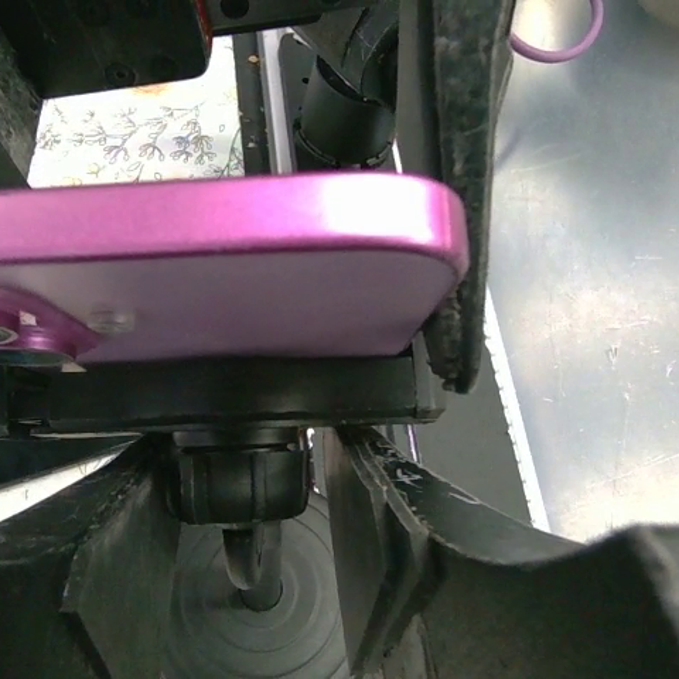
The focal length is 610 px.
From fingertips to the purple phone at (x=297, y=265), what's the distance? 9.5cm.
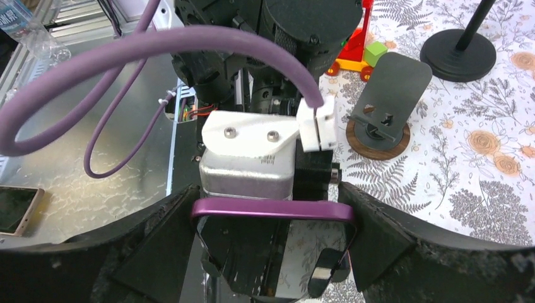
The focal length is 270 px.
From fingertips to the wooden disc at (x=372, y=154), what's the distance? 29.8cm.
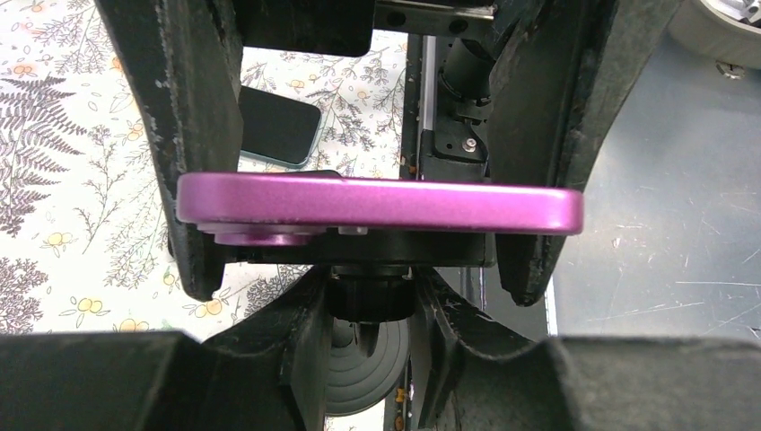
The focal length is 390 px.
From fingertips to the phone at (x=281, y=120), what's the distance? 26.4cm.
